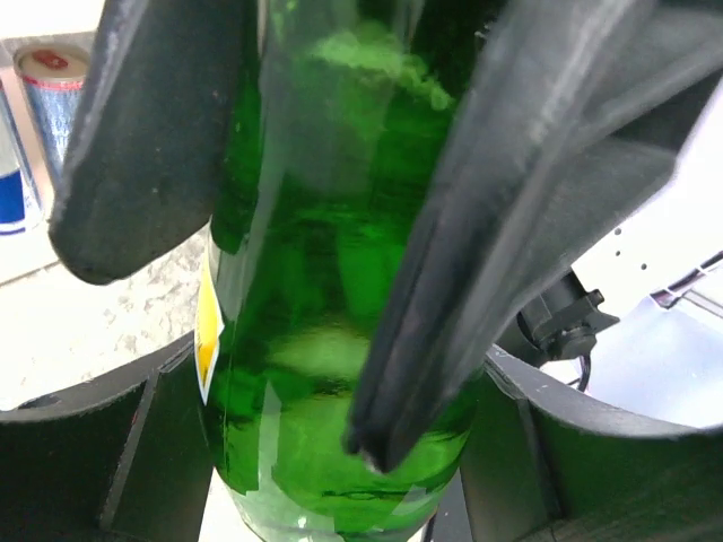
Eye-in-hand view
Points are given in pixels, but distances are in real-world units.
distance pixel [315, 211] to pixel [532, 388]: 5.5 cm.
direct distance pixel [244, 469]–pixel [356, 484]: 2.4 cm.
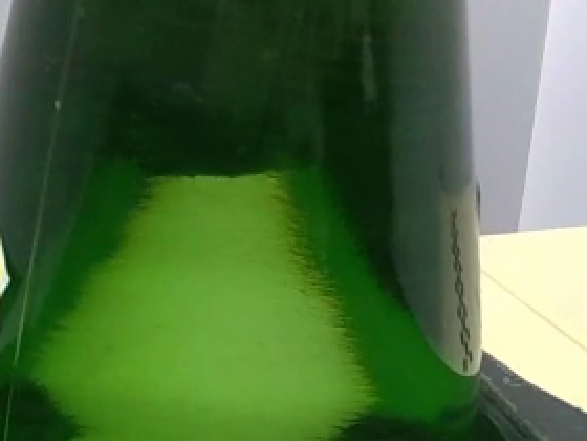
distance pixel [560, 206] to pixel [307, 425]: 60.4 cm.
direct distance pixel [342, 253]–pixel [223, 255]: 1.1 cm.
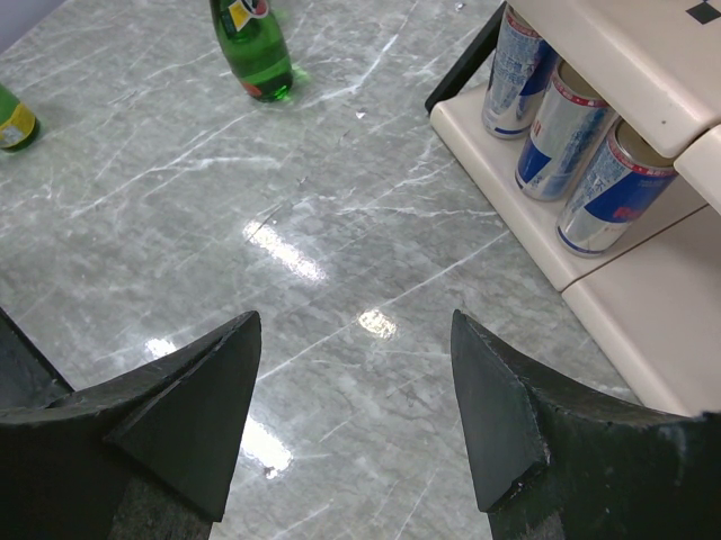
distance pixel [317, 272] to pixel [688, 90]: 32.6 cm.
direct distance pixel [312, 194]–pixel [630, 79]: 32.3 cm.
